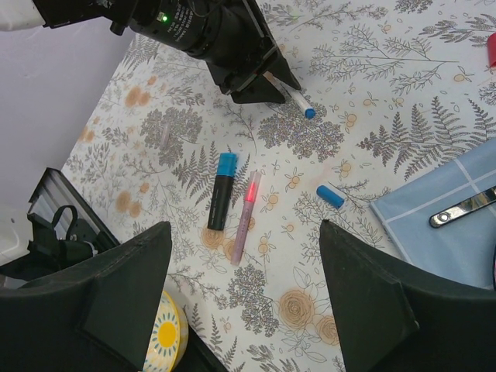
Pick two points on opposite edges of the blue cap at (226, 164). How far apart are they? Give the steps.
True span ≈ 3.2 cm
Opposite edges: (225, 175), (228, 152)
Apparent span = √((228 - 225)² + (175 - 152)²) = 23 px
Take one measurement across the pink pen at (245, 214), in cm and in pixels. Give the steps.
True span ≈ 11.7 cm
Opposite edges: (234, 264), (256, 172)
Apparent span = √((256 - 234)² + (264 - 172)²) = 95 px
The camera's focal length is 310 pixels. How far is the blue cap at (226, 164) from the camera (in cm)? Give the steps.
Depth = focal length × true span / apparent span = 310 × 3.2 / 23 = 43.1 cm
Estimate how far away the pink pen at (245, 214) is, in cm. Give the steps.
Depth = focal length × true span / apparent span = 310 × 11.7 / 95 = 38.2 cm
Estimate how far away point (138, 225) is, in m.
0.497
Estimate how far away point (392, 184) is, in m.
0.309
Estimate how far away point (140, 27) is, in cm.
25.4
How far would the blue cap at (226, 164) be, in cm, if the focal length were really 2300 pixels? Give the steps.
Depth = focal length × true span / apparent span = 2300 × 3.2 / 23 = 320.0 cm
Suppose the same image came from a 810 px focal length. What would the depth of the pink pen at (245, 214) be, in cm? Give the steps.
Depth = focal length × true span / apparent span = 810 × 11.7 / 95 = 99.8 cm
